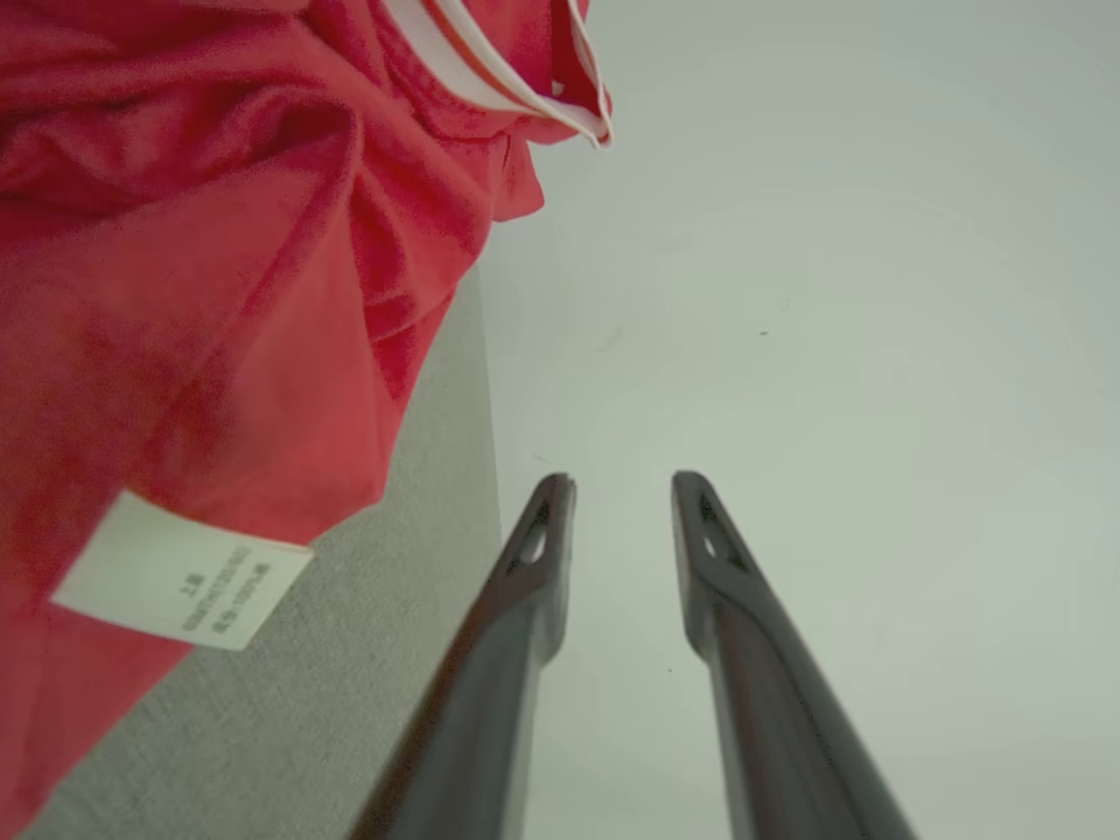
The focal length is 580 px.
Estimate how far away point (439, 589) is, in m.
0.288
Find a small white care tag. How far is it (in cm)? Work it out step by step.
Position in the image: (180, 579)
Endpoints: (86, 546), (275, 605)
Span in the image = √((275 - 86)² + (605 - 546)²) = 198 px
Physical span ≈ 3.1 cm
Depth = focal length · physical span / span in the image = 580 · 3.1 / 198 = 9.1 cm
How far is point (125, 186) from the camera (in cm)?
8.3
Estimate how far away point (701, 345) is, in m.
0.588
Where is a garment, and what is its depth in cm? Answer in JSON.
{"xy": [190, 188], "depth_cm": 8.4}
